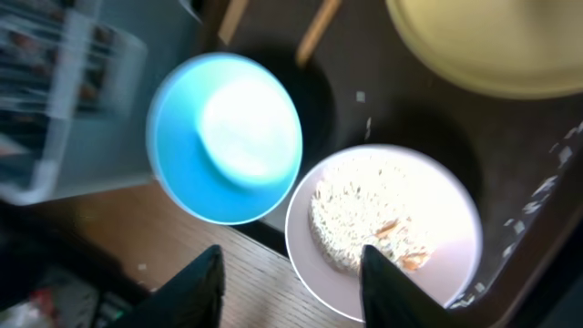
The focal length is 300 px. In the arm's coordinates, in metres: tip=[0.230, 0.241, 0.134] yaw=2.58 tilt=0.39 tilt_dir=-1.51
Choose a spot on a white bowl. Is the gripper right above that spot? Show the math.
White bowl: at (444, 276)
Spot straight below the gripper: (331, 189)
Gap right in the image ≈ 0.081 m
Gap up in the image ≈ -0.058 m
Image right, in the arm's axes = (cos(yaw), sin(yaw)) = (cos(2.58), sin(2.58)) = (-0.846, 0.533)
Image up, in the arm's axes = (-sin(yaw), cos(yaw)) = (-0.533, -0.846)
Move = gap right × image right + gap up × image up = 0.081 × (-0.846, 0.533) + (-0.058) × (-0.533, -0.846) = (-0.038, 0.092) m
Goal = tip + move = (0.230, 0.241) + (-0.038, 0.092) = (0.192, 0.333) m
Length of the move = √((-0.038)² + 0.092²) = 0.100 m
Lined up (within 0.02 m)? 0.100 ≥ 0.02, so no
